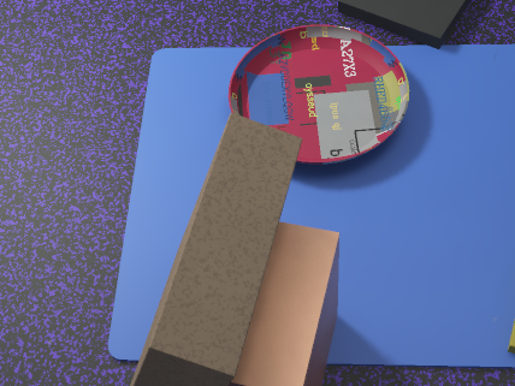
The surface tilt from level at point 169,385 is 90°.
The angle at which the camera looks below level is 56°.
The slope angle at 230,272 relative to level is 18°.
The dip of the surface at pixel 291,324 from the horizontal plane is 0°.
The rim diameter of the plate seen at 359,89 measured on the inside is 13.0 centimeters.
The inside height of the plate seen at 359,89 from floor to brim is 1.3 centimeters.
